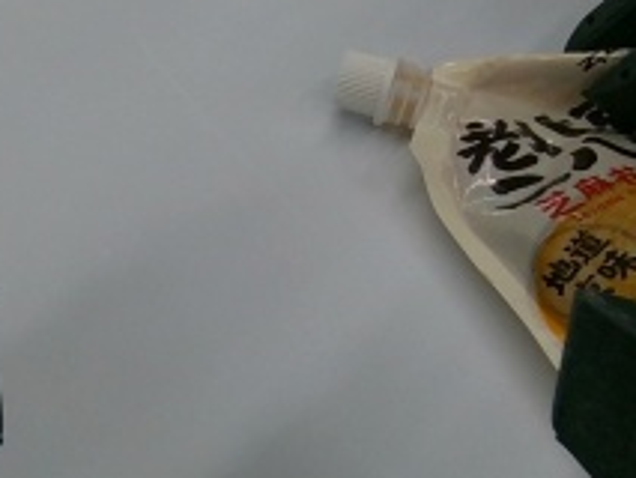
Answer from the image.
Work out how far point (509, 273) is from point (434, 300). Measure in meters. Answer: Roughly 0.019 metres
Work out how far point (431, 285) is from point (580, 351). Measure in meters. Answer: Roughly 0.081 metres
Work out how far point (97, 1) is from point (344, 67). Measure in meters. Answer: Roughly 0.124 metres
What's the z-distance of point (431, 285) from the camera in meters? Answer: Roughly 0.175 metres
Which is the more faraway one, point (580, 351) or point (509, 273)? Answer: Point (509, 273)
